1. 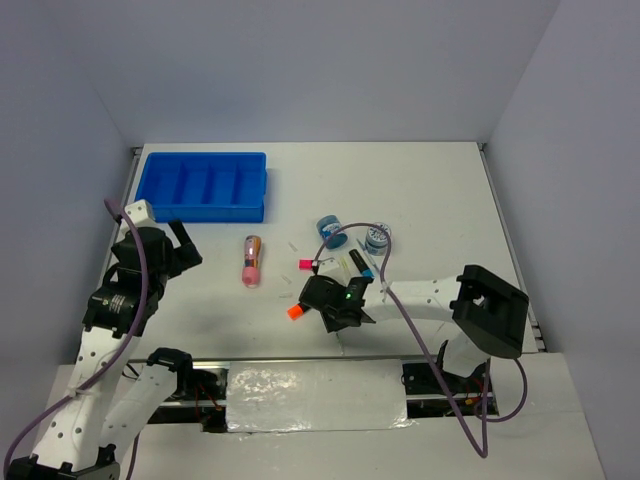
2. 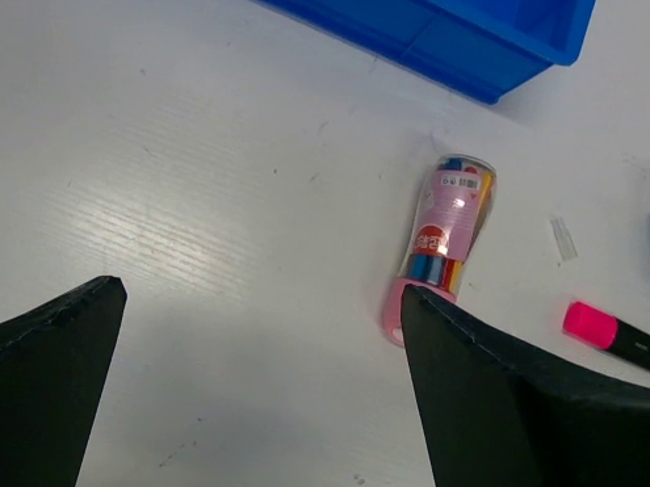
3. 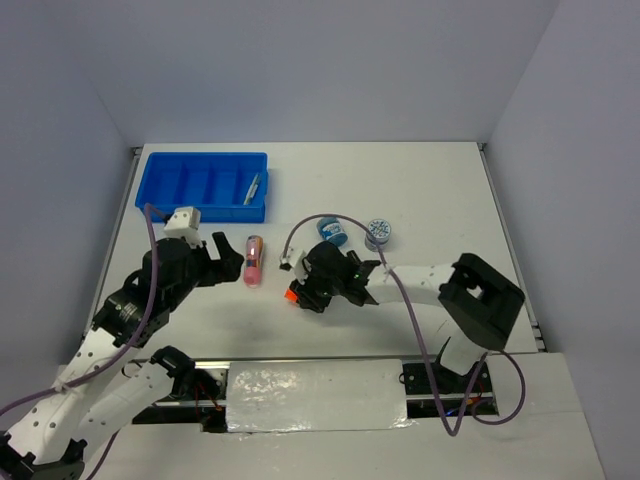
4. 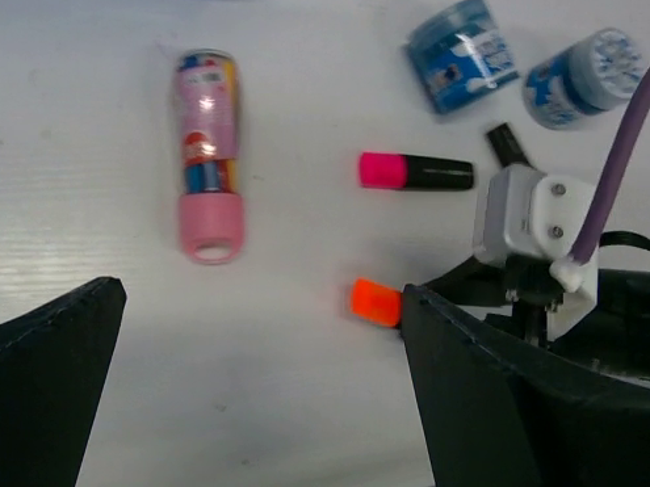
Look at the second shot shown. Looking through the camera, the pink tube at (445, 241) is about 0.34 m away.
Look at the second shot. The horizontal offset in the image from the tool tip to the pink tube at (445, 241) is 0.12 m to the right.
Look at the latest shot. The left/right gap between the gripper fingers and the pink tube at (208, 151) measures 0.04 m to the left.
